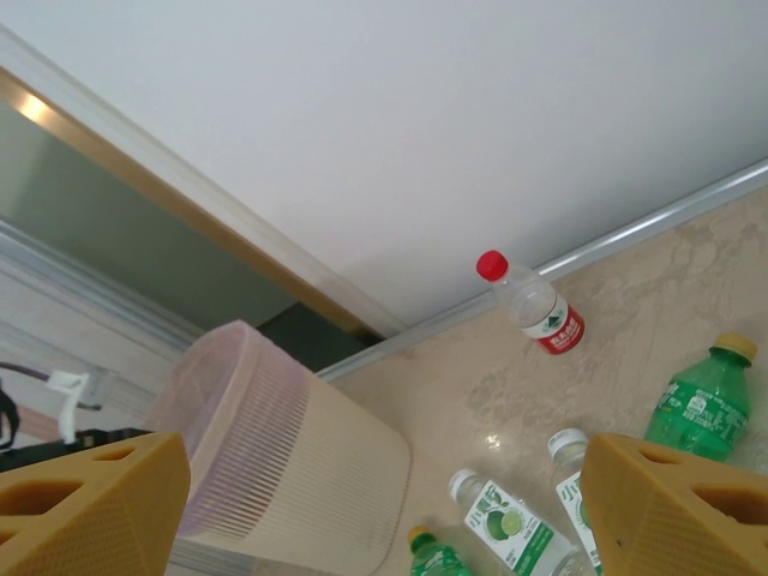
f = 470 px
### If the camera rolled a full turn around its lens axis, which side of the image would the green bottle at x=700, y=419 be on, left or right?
right

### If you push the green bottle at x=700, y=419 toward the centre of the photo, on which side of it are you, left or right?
right

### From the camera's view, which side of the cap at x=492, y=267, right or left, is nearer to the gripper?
left

